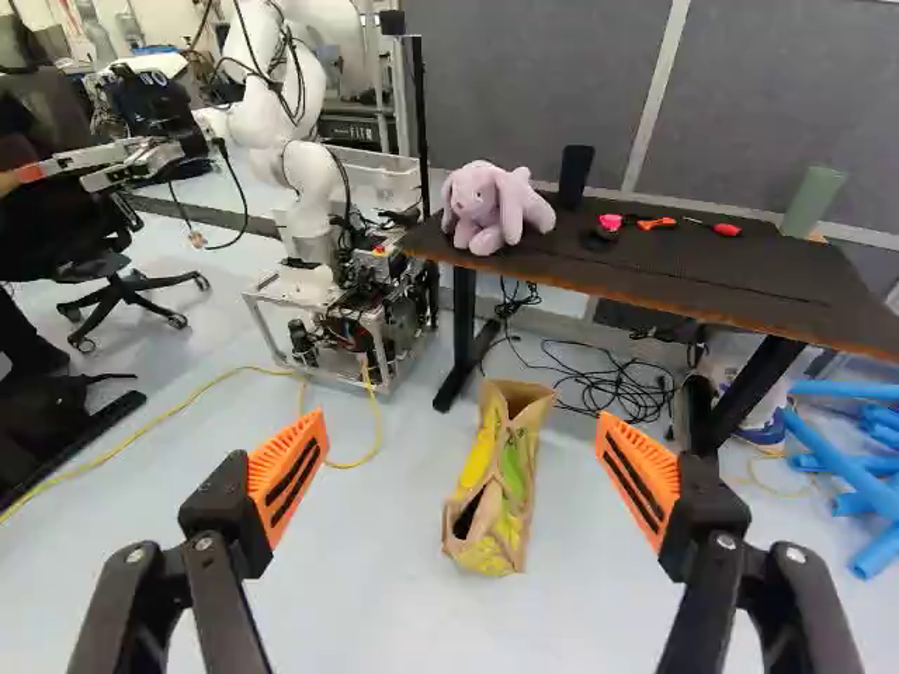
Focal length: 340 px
Q1. is the purple plush rabbit seen at <492, 207> thinner than 42 cm across
Yes or no?
A1. Yes.

Q2. Looking at this photo, is the black cup seen at <575, 174> or the purple plush rabbit seen at <492, 207> farther from where the picture was taken?
A2. black cup

Q3. Please give distance of the green cup seen at <814, 201> from the dark table seen at <703, 274>. In cm, please. Roughly is fine.
A3. 46

